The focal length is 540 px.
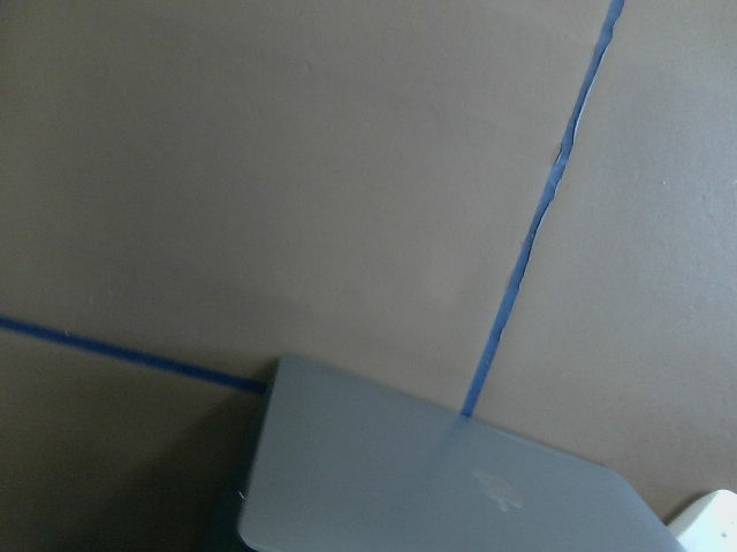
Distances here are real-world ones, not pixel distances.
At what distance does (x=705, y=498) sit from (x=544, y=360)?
196 millimetres

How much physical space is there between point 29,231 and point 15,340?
3.21 inches

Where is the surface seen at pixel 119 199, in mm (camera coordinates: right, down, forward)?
(-175, -56, 376)

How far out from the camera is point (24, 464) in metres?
0.406

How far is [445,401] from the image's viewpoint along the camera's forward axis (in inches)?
16.82

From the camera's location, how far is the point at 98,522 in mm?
421

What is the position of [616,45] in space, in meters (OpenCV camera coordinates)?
(0.178, -0.169, 0.385)

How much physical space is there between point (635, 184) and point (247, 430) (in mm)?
352

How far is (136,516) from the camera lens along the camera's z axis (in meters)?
0.423

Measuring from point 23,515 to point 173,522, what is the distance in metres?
0.114

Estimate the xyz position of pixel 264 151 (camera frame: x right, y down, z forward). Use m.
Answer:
(-0.074, -0.090, 0.378)

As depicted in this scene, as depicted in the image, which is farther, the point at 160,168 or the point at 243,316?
the point at 243,316

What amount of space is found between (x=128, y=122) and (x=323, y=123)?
0.436ft

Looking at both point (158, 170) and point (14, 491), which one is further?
point (14, 491)

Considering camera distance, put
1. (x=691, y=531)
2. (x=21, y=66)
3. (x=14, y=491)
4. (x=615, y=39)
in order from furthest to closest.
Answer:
(x=691, y=531) → (x=14, y=491) → (x=615, y=39) → (x=21, y=66)

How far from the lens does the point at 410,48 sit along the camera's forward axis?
373mm

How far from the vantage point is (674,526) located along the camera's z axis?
460 millimetres

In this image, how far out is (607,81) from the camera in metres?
0.389

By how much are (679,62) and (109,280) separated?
44.4 centimetres

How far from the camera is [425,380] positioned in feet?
1.384

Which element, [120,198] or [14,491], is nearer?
[120,198]

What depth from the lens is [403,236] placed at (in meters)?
0.398

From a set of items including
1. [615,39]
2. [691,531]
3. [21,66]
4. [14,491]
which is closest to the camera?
[21,66]
